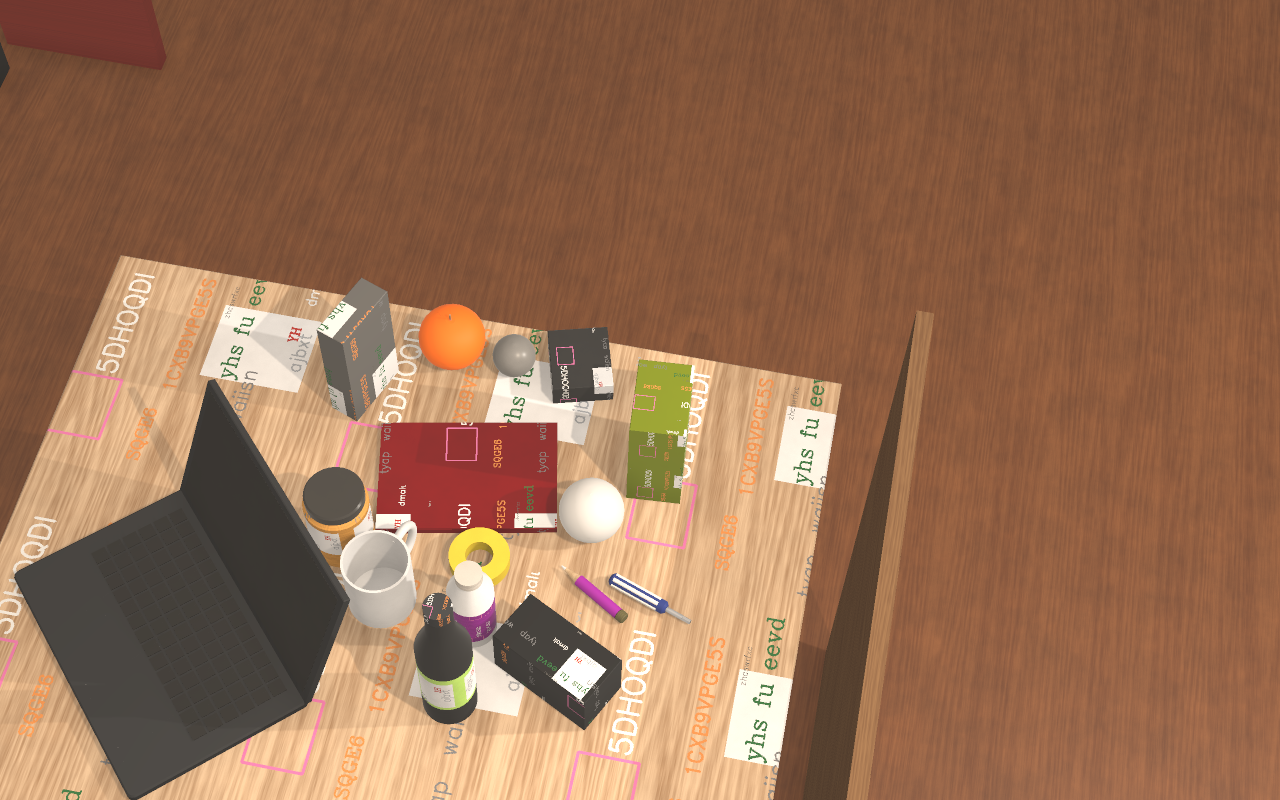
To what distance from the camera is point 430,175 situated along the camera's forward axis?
136.22 inches

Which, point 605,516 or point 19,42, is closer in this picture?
point 605,516

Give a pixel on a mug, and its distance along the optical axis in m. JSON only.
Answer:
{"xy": [380, 576], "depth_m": 2.168}

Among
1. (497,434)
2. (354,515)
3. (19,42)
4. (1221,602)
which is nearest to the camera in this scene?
(354,515)

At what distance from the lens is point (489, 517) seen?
7.234 ft

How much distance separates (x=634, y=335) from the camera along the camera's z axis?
10.794 feet

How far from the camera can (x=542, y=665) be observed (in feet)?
6.696

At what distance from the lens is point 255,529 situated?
81.60 inches

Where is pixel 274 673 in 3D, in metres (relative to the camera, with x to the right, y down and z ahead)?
(-0.398, 0.298, 2.093)

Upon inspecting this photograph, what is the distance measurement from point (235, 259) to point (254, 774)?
1484 millimetres

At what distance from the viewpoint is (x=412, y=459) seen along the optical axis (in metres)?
2.242

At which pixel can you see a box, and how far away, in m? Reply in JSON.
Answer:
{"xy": [580, 365], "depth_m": 2.291}

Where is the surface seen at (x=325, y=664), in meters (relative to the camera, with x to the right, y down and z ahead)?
(-0.333, 0.280, 2.032)

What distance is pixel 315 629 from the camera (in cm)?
201.2

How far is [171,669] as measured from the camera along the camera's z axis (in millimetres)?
2092

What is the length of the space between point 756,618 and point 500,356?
43.8 centimetres

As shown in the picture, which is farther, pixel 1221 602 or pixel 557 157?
pixel 557 157

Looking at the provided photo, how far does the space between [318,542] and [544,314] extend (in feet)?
4.033

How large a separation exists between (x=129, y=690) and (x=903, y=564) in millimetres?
1393
